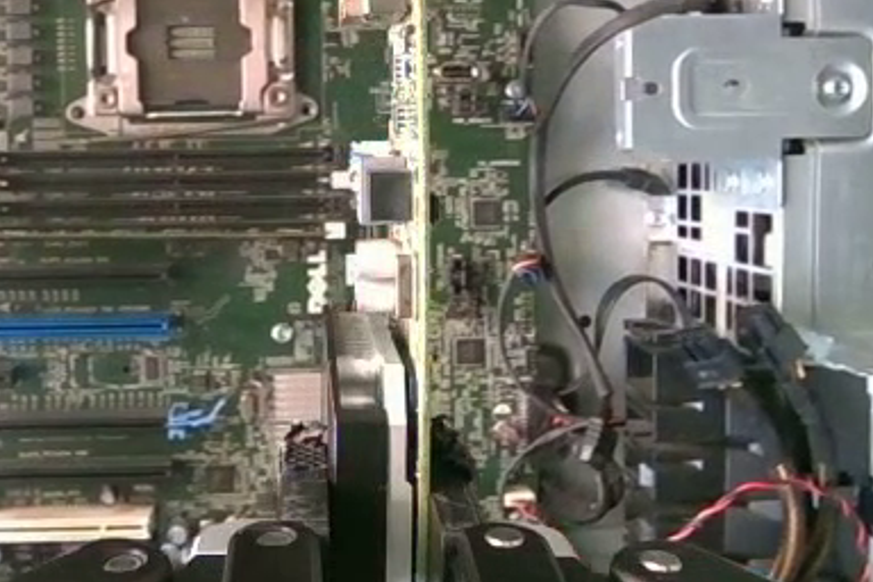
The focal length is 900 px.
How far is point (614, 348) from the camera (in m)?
0.37
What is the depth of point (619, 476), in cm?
36.2
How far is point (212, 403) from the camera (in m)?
0.37
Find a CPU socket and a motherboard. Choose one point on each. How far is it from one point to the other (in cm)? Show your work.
CPU socket: at (192, 42), depth: about 36.7 cm
Motherboard: at (117, 151), depth: about 36.7 cm
Offset across the image: about 5.4 cm
Depth offset = 36.7 - 36.7 = 0.0 cm
Distance = sqrt(offset across the image^2 + depth offset^2) = sqrt(5.4^2 + 0.0^2) = 5.4 cm
